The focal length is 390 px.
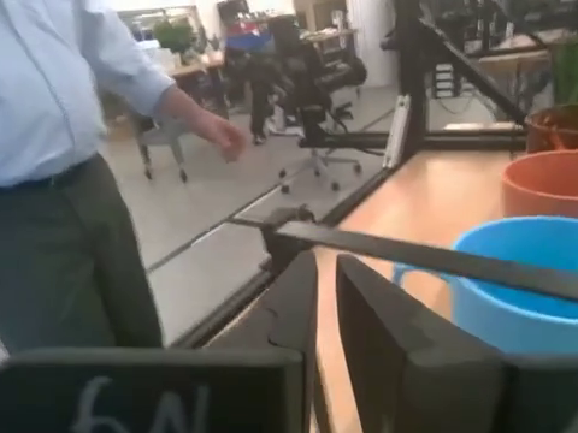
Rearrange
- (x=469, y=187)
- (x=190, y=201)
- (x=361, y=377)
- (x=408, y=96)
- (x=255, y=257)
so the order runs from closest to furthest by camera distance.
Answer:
(x=361, y=377), (x=469, y=187), (x=408, y=96), (x=255, y=257), (x=190, y=201)

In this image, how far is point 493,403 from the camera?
0.123 ft

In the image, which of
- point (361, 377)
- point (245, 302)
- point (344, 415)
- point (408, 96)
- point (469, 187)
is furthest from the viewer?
point (408, 96)

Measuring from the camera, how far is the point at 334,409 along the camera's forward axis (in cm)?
27.3

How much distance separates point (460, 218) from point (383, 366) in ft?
1.544

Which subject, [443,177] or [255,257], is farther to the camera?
[255,257]

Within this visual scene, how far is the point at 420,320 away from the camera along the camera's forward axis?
6.8 centimetres

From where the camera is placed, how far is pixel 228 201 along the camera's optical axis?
10.100 feet

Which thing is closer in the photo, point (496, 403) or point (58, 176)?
point (496, 403)

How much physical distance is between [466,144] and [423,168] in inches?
4.82

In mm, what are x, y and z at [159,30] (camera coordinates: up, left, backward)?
(1688, 1174, -3502)

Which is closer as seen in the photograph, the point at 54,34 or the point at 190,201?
the point at 54,34

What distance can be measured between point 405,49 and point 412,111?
0.114 m

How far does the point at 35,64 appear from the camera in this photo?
58.1 centimetres

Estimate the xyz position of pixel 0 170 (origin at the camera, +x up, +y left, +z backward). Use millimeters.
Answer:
(71, 438, -583)

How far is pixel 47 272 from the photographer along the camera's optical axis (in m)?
0.664

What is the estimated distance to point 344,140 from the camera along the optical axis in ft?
2.896

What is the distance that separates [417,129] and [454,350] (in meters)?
0.771

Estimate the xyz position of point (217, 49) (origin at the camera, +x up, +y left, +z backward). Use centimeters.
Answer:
(157.3, 67.5, -365.3)

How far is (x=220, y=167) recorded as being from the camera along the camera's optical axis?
394.5 cm

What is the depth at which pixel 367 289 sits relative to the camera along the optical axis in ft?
0.271

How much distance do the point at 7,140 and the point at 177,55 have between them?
3.311 m

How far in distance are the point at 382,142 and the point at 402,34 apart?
0.210 m
